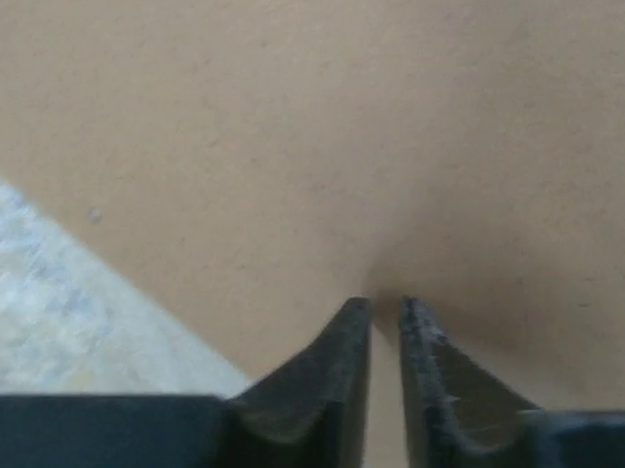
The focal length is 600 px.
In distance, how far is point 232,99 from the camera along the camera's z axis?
0.516 ft

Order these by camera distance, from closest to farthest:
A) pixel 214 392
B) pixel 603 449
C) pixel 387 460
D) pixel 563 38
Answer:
pixel 603 449 → pixel 563 38 → pixel 387 460 → pixel 214 392

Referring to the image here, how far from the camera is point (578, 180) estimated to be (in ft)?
0.416

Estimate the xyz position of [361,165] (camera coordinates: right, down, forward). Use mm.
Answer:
(12, -17, 147)

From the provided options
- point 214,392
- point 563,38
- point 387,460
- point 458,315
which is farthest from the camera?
point 214,392

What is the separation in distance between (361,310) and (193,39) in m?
0.082

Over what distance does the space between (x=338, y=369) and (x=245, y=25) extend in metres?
0.093

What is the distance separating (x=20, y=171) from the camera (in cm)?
19.7

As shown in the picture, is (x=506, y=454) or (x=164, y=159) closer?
(x=506, y=454)

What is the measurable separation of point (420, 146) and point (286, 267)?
0.051 m

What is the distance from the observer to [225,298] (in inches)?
6.98

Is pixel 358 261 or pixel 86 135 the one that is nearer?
pixel 358 261

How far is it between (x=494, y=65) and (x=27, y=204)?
152 millimetres

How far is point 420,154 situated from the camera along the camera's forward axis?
14.0 centimetres

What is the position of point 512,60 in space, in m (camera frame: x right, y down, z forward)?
(0.044, -0.038, 0.125)

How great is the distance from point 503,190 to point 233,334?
90 millimetres

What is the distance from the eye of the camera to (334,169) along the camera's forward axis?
151 millimetres

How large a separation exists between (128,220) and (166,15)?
0.060m

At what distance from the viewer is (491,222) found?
13.8 centimetres

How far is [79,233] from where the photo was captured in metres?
0.194

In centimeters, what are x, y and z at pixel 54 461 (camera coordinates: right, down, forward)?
(-1.3, 1.2, 3.4)

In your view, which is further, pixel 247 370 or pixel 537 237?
pixel 247 370

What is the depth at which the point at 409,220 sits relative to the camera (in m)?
0.146
